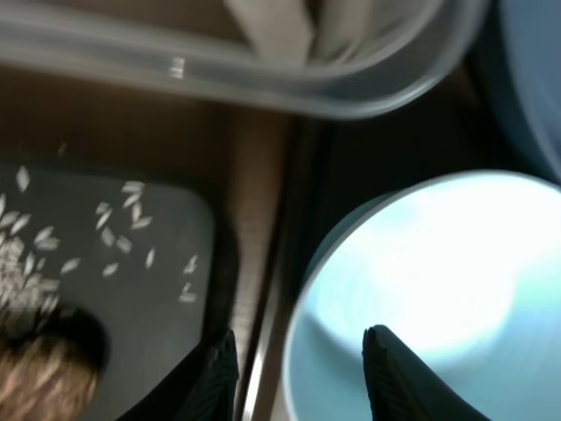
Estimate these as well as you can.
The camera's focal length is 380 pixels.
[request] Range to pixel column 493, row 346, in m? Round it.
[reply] roughly 0.16 m
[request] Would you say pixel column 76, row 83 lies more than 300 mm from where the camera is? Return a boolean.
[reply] false
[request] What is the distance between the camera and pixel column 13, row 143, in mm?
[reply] roughly 140 mm
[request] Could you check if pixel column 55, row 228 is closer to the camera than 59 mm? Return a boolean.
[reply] false
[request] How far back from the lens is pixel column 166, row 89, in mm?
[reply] roughly 142 mm
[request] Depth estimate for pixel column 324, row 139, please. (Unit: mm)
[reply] roughly 150 mm
